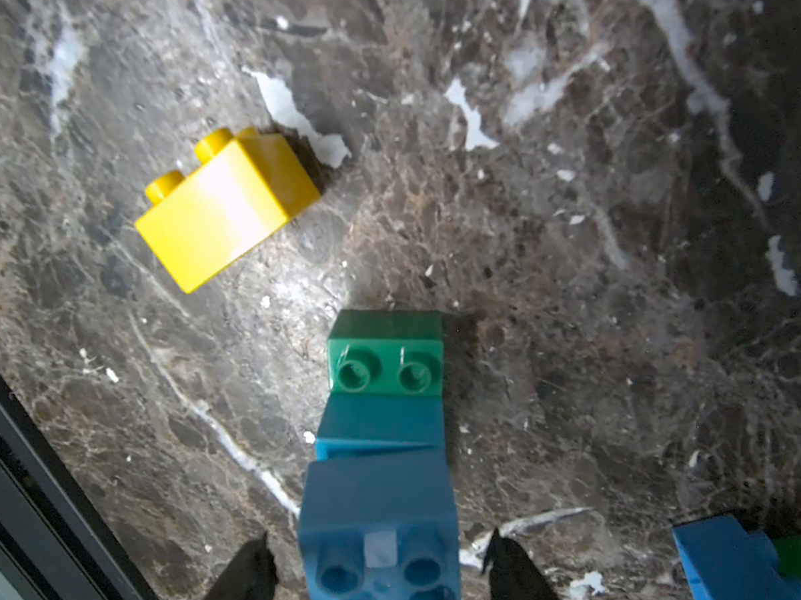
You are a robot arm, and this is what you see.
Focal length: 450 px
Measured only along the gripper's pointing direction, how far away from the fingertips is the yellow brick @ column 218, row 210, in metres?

roughly 0.034 metres

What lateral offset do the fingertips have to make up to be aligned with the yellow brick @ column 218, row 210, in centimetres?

3.6 centimetres to the left

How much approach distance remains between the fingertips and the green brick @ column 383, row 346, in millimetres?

roughly 38 millimetres

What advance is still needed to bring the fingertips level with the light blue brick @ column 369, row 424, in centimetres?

roughly 2.4 centimetres

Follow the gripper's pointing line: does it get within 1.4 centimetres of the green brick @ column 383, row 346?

no

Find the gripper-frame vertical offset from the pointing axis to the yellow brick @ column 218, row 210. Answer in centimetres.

6.0 centimetres up

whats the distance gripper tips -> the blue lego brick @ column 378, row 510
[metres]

roughly 0.015 metres

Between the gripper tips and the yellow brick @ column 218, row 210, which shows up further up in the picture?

the yellow brick @ column 218, row 210

